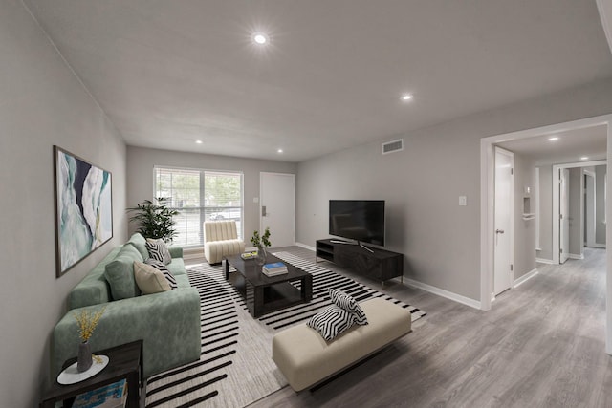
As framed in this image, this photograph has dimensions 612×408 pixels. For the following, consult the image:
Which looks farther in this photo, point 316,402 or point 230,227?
point 230,227

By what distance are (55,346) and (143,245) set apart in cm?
183

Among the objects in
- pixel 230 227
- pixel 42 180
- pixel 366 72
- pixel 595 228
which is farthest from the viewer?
pixel 595 228

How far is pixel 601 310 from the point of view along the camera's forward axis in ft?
9.23

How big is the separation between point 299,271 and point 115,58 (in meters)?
2.83

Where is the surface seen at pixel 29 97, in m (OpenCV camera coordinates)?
(-1.58, -0.61, 1.32)

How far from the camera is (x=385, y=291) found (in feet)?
11.2

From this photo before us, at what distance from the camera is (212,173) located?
5668mm

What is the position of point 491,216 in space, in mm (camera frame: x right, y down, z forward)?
(2318, 156, 2895)

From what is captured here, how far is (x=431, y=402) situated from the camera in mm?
1592

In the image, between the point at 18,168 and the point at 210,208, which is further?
the point at 210,208

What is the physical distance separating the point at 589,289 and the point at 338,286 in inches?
148

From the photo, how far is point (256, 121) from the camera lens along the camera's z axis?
10.6 feet

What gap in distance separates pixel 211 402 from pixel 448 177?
3.53 m

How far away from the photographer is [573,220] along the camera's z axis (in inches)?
205

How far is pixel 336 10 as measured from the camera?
1.32 metres

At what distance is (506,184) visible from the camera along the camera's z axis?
133 inches

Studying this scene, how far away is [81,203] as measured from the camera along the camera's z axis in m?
2.01

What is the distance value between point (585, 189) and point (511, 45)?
293 inches

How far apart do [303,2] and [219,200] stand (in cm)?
510

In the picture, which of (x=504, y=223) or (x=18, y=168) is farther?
(x=504, y=223)

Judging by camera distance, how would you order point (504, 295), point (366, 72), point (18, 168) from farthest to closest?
point (504, 295)
point (366, 72)
point (18, 168)

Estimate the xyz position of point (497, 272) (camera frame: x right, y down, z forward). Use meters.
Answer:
(2.71, 0.97, 3.26)
